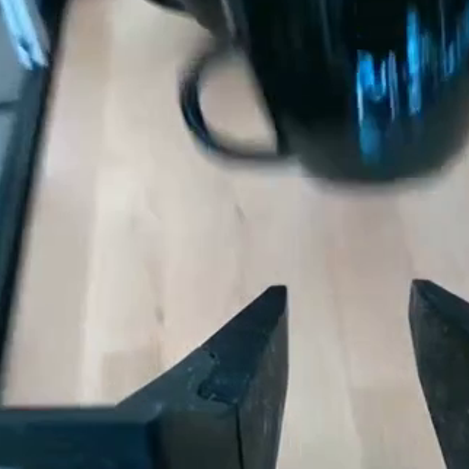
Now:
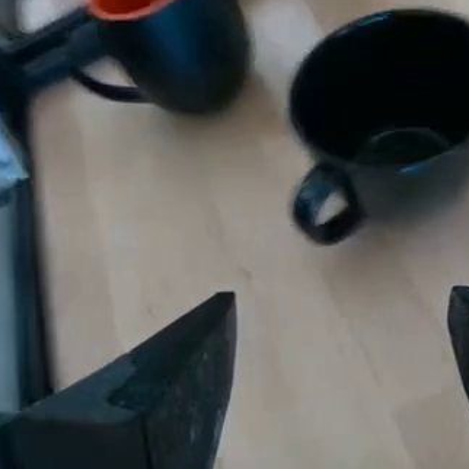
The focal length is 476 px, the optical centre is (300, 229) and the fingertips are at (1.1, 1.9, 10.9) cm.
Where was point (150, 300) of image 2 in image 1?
[135, 215]
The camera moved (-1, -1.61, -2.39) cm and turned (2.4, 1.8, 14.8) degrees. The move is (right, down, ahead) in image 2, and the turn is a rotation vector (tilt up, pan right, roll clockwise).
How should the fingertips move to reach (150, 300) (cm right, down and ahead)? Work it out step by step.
In image 1: (135, 215)
Lens distortion: small
Corrected for the turn = (135, 215) rotated by (-2.4, -1.8, -14.8) degrees = (122, 280)
Parallax in x = 122 - 150 = -28 px
Pixels from centre = 122 - 300 = -178 px
Depth = (focal length · move right - pixels from centre · move ahead) / parallax = (476 · (-1) - (-178) · (-2.39)) / (-28) = (-476 - 425.42) / (-28) = -901.42 / (-28) = 32.2 cm
Right of the camera = (x - centre x) · depth / focal length = (150 - 300) · 32.2 / 476 = -10.1 cm
Down from the camera = (y - centre y) · depth / focal length = (300 - 229) · 32.2 / 476 = 4.8 cm
From the fingertips = (right, down, depth) - fingertips = (-10.1, 4.8, 32.2) - (1.1, 1.9, 10.9) = (-11.2, 2.9, 21.3) cm
Would closing now pinch that exact spot? no
